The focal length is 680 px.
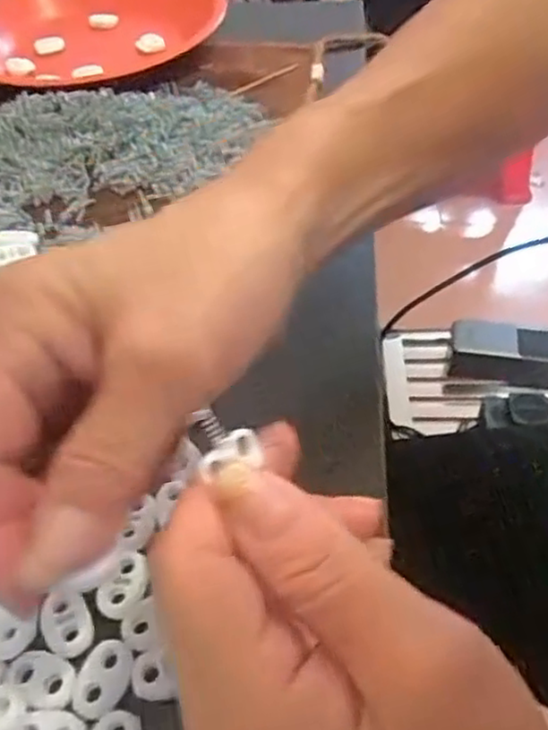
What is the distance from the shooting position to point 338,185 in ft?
0.681

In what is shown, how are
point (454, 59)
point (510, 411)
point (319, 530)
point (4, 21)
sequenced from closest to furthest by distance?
point (319, 530) → point (454, 59) → point (4, 21) → point (510, 411)

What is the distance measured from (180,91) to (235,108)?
0.135ft

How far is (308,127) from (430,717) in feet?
0.534

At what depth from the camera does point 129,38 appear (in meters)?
0.514

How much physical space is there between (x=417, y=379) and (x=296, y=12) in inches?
17.83

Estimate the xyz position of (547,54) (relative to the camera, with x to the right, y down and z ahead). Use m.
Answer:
(0.101, -0.115, 0.246)

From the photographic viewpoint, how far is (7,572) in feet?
0.558

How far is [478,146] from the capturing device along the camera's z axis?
9.83 inches

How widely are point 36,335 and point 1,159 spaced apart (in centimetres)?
28.7

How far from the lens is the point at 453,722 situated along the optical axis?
0.469 ft

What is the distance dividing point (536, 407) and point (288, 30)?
455 mm

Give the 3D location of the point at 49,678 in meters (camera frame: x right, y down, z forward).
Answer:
(-0.070, 0.097, 0.218)

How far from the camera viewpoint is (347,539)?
0.162 m

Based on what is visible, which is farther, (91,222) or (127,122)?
(127,122)

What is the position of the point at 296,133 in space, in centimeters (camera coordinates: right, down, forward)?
(0.7, -7.4, 21.2)

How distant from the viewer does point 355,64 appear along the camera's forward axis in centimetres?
49.1

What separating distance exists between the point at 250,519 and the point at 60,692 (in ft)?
0.331

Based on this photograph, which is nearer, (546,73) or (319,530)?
(319,530)

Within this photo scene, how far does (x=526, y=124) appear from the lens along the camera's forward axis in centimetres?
25.5

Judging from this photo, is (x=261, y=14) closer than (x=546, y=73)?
No

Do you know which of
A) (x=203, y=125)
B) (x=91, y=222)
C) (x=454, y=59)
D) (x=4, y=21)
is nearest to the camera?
(x=454, y=59)

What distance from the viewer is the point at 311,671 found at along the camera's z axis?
0.148m
